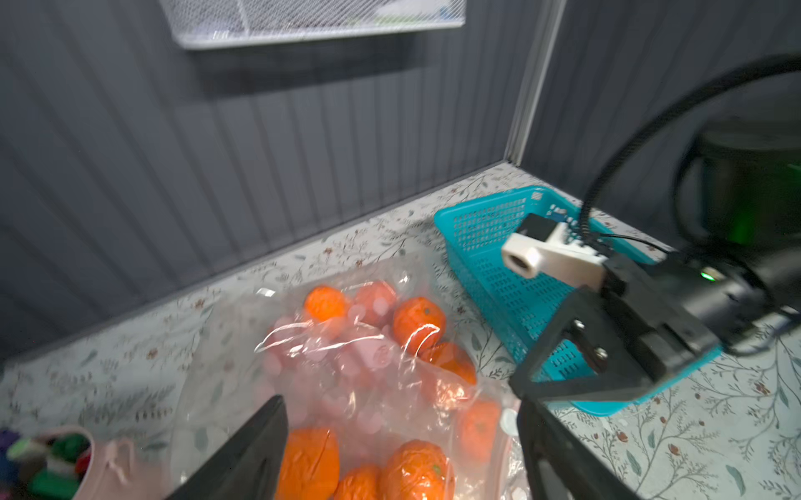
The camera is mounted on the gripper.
Q: How far must the fingertips go to be at the orange seen at 418,476?
A: Roughly 17.3cm.
